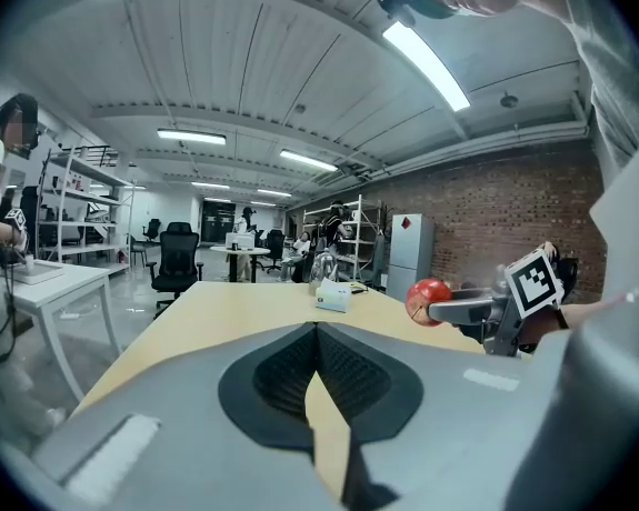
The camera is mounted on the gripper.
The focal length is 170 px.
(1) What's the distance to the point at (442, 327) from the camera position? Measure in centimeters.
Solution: Estimated at 53.7 centimeters.
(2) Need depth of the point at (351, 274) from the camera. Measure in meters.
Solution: Its depth is about 3.941 meters.
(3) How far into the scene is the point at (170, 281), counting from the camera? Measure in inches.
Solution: The point at (170, 281) sits about 57.2 inches away.
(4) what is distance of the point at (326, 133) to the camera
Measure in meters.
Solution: It's about 2.482 meters away.
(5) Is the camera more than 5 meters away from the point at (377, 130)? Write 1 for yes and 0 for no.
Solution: 0
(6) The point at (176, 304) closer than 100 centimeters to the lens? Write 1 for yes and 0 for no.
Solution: 1
